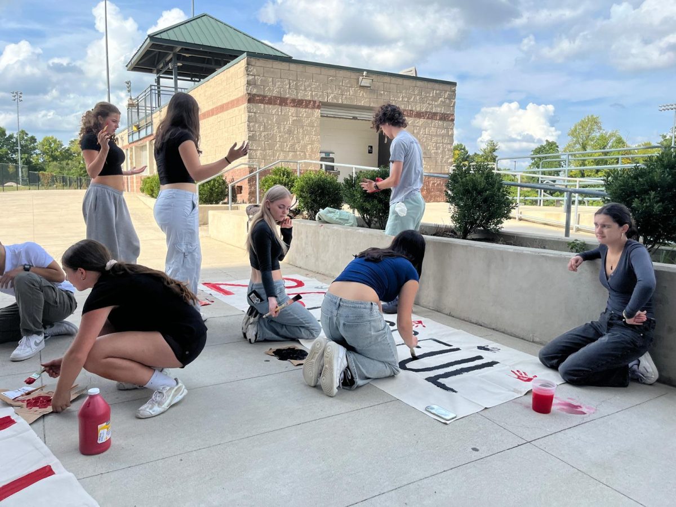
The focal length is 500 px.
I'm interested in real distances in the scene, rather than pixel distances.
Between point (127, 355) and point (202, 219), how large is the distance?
10079 mm

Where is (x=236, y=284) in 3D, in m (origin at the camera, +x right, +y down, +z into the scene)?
(-1.33, 0.40, 6.53)

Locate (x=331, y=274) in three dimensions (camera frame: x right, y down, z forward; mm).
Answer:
(-92, 292, 7125)

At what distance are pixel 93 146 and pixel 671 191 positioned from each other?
4.64 m

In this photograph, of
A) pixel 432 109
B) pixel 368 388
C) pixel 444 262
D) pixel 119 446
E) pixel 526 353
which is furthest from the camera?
pixel 432 109

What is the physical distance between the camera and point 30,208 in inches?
584

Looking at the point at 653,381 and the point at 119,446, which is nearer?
the point at 119,446

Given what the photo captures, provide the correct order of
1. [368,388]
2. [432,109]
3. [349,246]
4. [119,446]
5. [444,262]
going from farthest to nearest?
[432,109] → [349,246] → [444,262] → [368,388] → [119,446]

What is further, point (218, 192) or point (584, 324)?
point (218, 192)

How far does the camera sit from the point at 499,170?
1193cm

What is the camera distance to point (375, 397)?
3152mm

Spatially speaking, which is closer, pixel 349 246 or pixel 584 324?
pixel 584 324

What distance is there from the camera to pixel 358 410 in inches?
117

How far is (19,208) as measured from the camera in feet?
48.5

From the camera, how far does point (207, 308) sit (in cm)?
528

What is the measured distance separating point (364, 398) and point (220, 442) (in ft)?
3.15

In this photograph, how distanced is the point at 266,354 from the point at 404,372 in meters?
1.10

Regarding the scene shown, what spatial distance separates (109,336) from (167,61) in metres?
21.6

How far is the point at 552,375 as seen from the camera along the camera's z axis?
139 inches

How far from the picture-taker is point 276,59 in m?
14.4

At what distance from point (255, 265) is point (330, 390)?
4.58 ft

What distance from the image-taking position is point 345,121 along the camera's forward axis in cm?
1683

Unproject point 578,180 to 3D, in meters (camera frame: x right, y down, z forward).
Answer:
(4.38, -1.33, 9.12)
